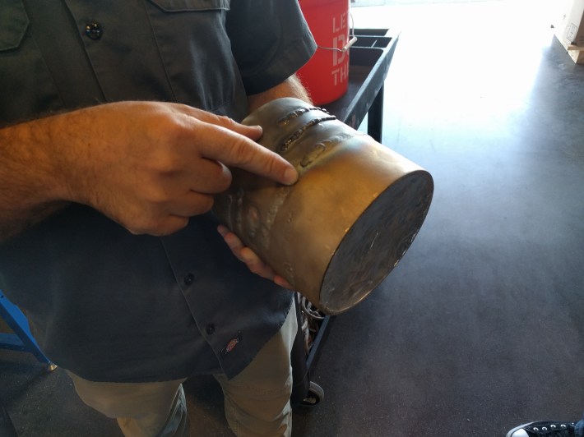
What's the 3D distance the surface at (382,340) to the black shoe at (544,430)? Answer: About 51.5 centimetres.
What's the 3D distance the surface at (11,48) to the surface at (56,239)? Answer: About 27.2 centimetres.
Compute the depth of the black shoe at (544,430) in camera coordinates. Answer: About 138.8 centimetres.
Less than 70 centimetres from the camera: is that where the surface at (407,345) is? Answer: No.
